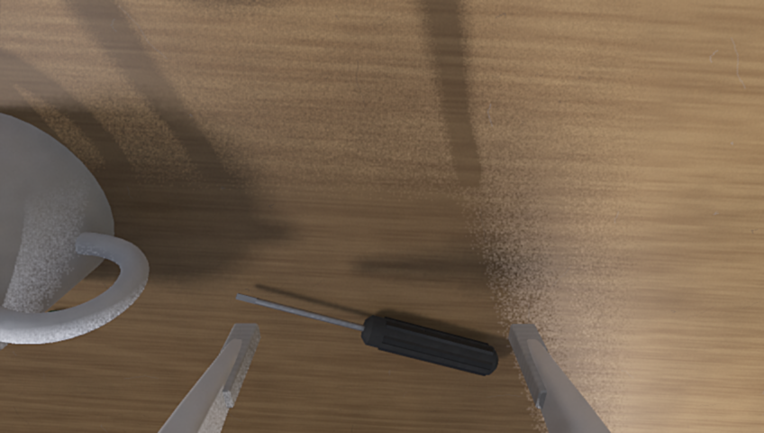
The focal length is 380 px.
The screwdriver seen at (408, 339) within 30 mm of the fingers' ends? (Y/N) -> N
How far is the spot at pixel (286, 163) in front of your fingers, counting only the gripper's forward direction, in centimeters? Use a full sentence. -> Ignoring sideways offset, the spot at pixel (286, 163) is ahead of the fingertips along the approach axis by 4.4 cm.
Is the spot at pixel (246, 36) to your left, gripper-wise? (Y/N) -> Y
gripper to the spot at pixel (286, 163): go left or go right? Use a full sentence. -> The lateral correction needed for the spot at pixel (286, 163) is to the left.
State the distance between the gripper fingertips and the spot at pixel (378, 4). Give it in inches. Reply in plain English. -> Straight-line range from the fingertips to the spot at pixel (378, 4): 4.8 in.
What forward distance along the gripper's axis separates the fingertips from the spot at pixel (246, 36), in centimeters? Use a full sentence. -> Counting only the direction the gripper points, the spot at pixel (246, 36) is ahead of the jaw tips by 4.2 cm.
